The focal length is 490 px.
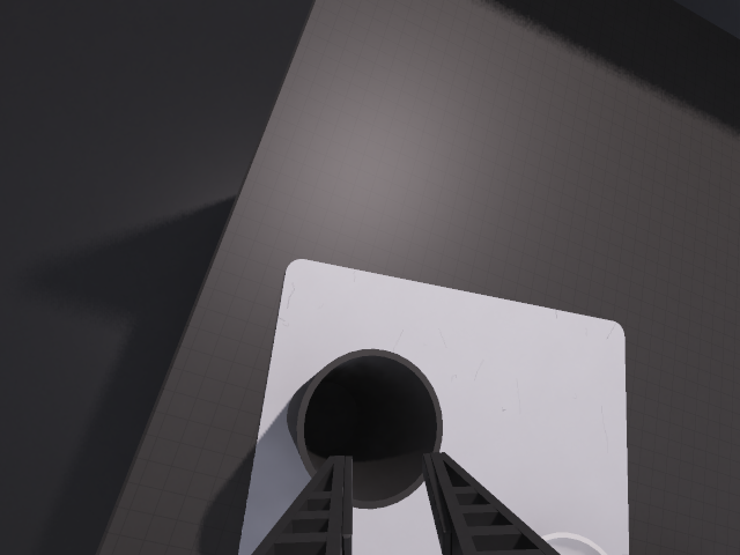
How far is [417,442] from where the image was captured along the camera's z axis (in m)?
0.231

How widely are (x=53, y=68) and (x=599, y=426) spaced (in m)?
1.305

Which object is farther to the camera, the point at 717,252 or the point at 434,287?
the point at 717,252

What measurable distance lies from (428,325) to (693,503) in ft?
0.826

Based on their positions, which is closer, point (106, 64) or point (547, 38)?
point (547, 38)

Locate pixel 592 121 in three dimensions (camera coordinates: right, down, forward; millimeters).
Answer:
(195, -136, 428)

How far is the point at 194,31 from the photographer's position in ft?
4.061

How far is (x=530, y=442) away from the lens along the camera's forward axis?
340 millimetres

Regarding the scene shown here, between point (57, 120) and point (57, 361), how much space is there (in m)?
0.534

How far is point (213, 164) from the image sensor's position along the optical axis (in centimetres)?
117.7

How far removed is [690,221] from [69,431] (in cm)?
109.3

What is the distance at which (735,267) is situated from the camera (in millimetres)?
443

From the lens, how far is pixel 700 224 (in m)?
0.440

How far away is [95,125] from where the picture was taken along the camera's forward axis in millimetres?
1114

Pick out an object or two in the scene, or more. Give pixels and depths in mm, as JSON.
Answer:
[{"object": "cup", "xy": [369, 423], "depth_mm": 286}]

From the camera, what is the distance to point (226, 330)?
0.296 meters

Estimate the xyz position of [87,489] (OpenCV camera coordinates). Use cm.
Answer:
(-55.5, 41.7, 95.9)

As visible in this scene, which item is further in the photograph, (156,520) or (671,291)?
(671,291)
